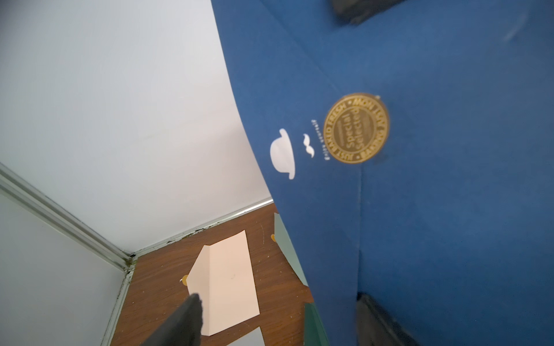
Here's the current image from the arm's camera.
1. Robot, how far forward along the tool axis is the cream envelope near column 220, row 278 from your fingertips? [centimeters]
26.2 centimeters
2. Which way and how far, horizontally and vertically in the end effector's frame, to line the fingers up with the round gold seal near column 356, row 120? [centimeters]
3.0 centimeters to the right, then 7.6 centimeters up
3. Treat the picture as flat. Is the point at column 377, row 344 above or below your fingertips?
Below
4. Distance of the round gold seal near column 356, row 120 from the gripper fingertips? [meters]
0.083 meters
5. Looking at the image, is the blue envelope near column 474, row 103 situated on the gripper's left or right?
Right
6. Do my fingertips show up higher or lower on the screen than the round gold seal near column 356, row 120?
Lower
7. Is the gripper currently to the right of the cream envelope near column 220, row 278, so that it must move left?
Yep
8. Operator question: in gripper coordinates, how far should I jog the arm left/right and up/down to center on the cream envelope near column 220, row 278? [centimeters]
13.7 centimeters to the left, then 30.5 centimeters down
